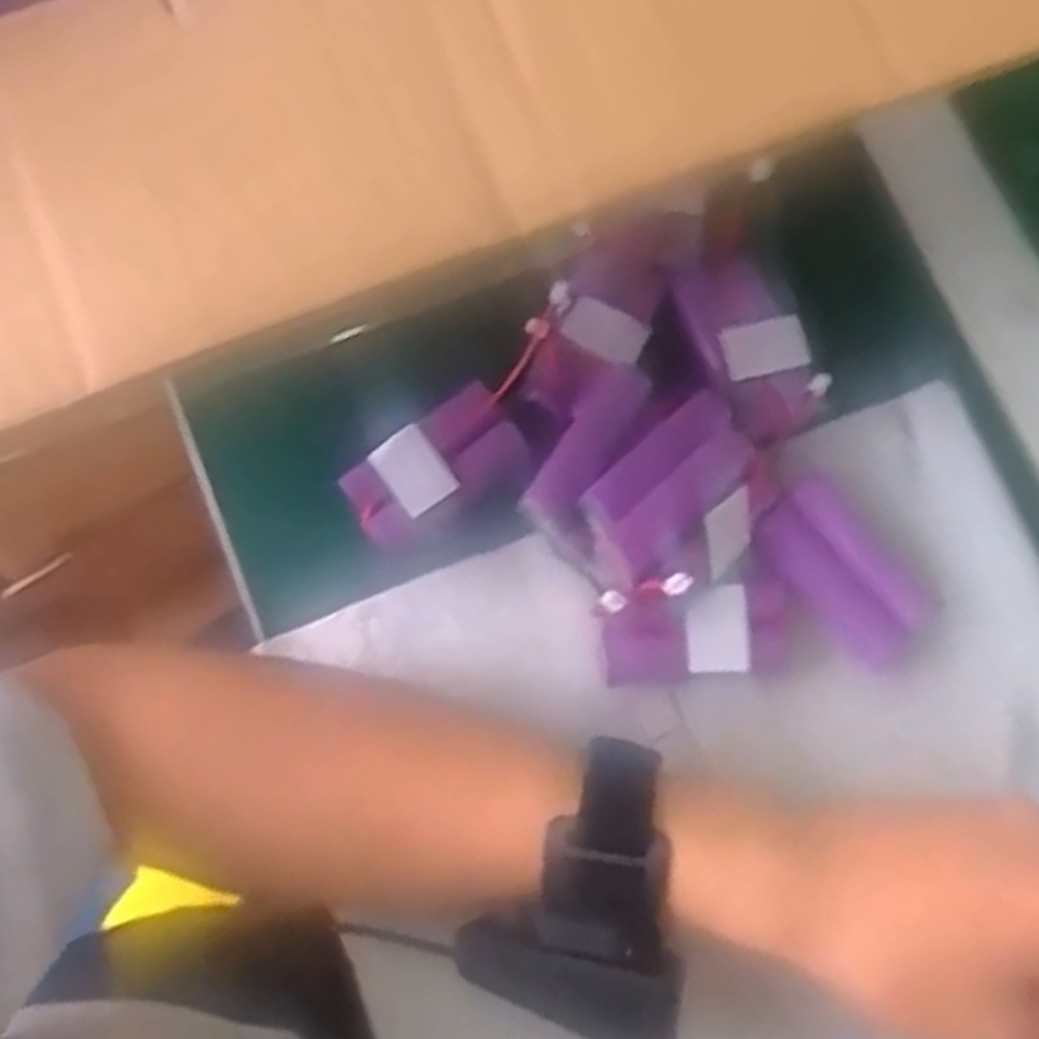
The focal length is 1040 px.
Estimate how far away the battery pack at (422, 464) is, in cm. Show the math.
Opposite edges: (359, 524), (513, 422)
True size ≈ 6.8 cm
Size in the image = √((513 - 359)² + (524 - 422)²) = 185 px
Depth = focal length · true size / size in the image = 1040 · 6.8 / 185 = 38.2 cm
